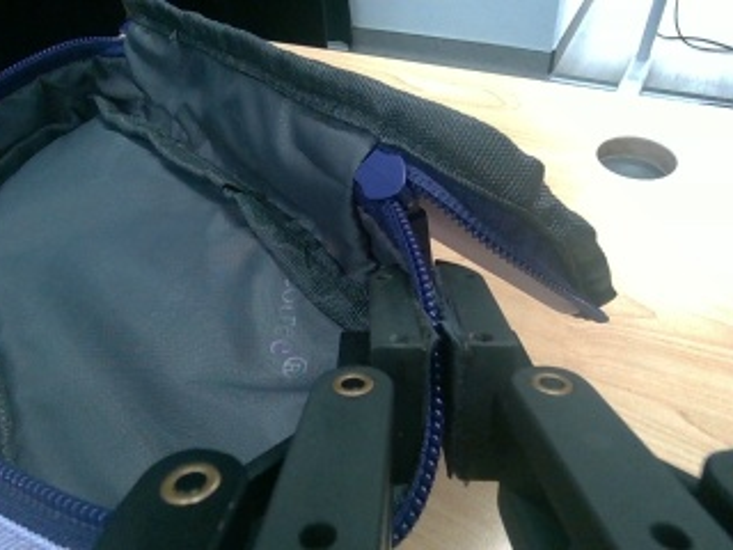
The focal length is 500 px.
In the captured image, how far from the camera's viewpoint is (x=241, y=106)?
173mm

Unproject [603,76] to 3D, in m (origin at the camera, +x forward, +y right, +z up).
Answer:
(1.348, 0.654, 0.547)

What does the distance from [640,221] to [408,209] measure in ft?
0.740

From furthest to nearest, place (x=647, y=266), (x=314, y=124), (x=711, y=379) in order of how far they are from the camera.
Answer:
(x=647, y=266)
(x=711, y=379)
(x=314, y=124)

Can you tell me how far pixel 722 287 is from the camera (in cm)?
24.8

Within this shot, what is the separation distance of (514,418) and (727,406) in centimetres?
19.6

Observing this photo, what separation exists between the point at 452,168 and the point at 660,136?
30.2 centimetres

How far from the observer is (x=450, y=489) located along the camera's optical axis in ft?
0.643

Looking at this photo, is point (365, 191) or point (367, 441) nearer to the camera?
point (367, 441)

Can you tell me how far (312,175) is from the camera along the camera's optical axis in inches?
5.97

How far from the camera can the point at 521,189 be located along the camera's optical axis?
10.5cm

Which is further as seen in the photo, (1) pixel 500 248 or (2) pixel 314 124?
(2) pixel 314 124

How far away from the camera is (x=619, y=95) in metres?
0.381

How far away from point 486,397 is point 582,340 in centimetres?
18.0

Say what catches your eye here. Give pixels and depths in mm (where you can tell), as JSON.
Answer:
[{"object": "pouch", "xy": [124, 285]}, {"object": "zip tape", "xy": [422, 299], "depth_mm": 96}, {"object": "round blue zip slider", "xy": [381, 175], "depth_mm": 118}]

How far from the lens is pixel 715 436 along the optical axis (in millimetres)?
199

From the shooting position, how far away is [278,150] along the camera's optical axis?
0.162 m

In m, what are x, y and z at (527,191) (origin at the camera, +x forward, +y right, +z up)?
(0.105, 0.034, 0.018)
